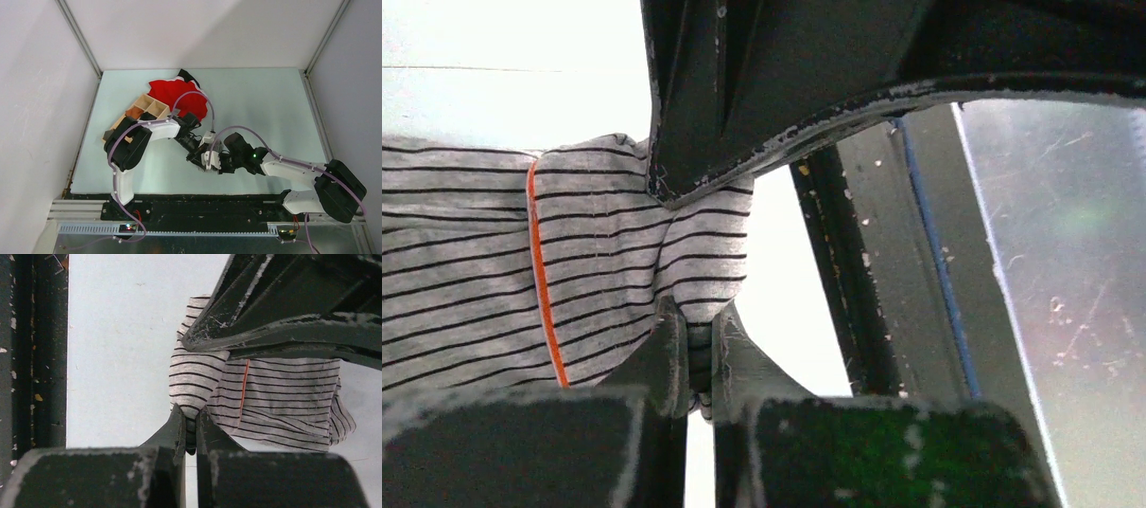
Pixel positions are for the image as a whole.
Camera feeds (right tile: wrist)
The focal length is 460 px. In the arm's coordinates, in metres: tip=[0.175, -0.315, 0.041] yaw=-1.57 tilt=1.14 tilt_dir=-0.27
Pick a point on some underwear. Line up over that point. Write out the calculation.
Underwear: pixel (416, 265)
Going straight down, the gripper lands at: (659, 318)
Gap right in the image: about -0.083 m
Gap up in the image: about 0.013 m
Image right, in the arm's axes = (cos(yaw), sin(yaw)) = (cos(-1.57), sin(-1.57)) = (0.001, -1.000)
Image up, in the arm's axes = (-sin(yaw), cos(yaw)) = (1.000, 0.001)
Move = gap right * image right + gap up * image up = -0.083 * (0.001, -1.000) + 0.013 * (1.000, 0.001) = (0.013, 0.083) m
New position = tip + move = (0.175, -0.315) + (0.013, 0.083) = (0.188, -0.232) m
Distance to move = sqrt(0.013^2 + 0.083^2) = 0.084 m
Already lined up (within 0.02 m)? 0.084 >= 0.02, so no
